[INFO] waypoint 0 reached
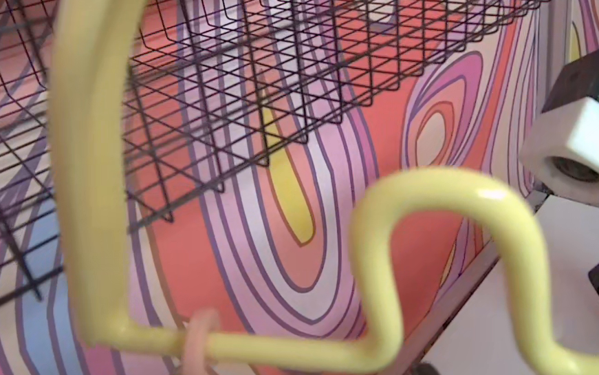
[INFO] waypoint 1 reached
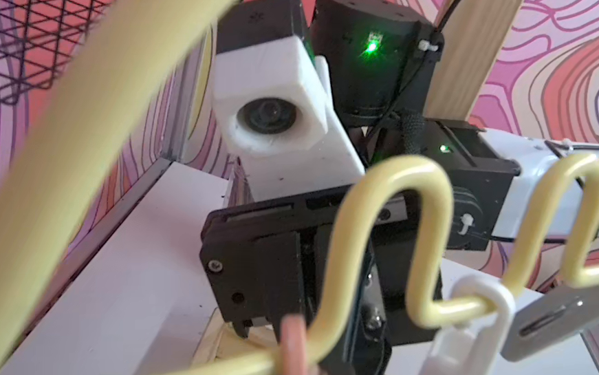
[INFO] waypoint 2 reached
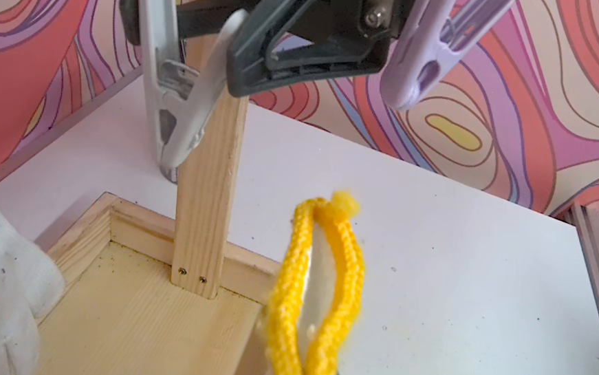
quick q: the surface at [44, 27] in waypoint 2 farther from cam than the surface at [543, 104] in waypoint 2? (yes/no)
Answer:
No.
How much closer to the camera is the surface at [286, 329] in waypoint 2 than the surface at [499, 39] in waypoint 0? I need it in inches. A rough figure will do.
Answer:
18
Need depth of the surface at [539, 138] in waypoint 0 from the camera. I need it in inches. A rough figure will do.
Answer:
7
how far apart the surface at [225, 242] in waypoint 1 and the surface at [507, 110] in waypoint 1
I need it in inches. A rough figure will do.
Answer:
25
